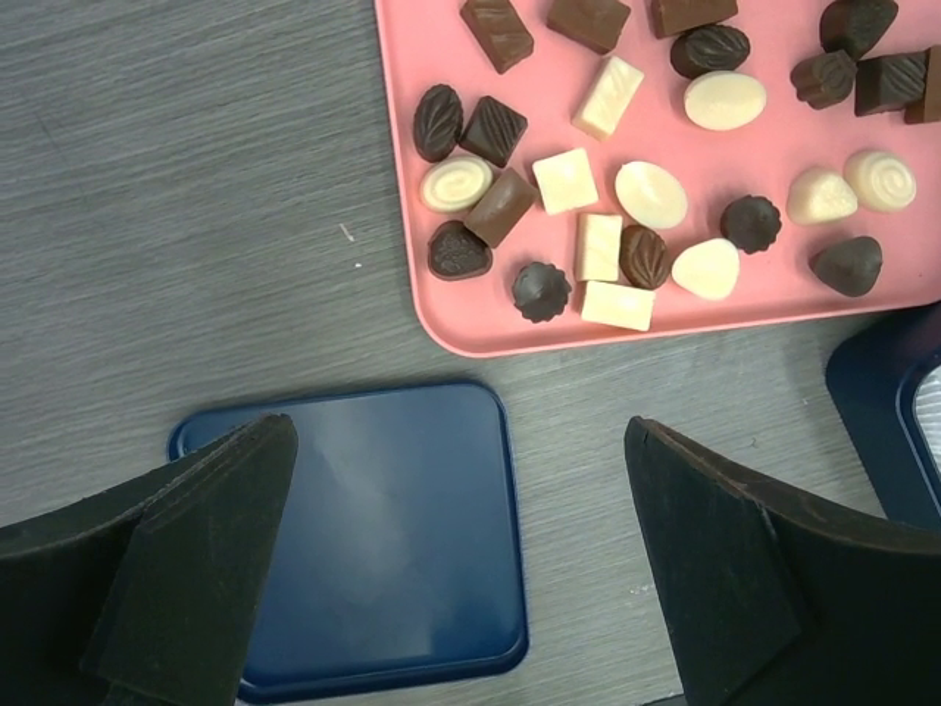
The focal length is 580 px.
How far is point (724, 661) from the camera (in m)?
0.095
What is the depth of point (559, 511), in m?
0.338
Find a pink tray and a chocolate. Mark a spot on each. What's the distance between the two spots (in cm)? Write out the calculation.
Pink tray: at (472, 316), depth ~ 31.0 cm
Chocolate: at (494, 131), depth ~ 27.8 cm
Offset in the image plane ~ 8.8 cm
Depth offset = 31.0 - 27.8 = 3.2 cm
Distance = sqrt(offset in the image plane**2 + depth offset**2) = sqrt(8.8**2 + 3.2**2) = 9.4 cm
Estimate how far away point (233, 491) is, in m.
0.110
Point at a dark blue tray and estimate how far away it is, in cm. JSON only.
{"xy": [393, 589], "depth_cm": 34.3}
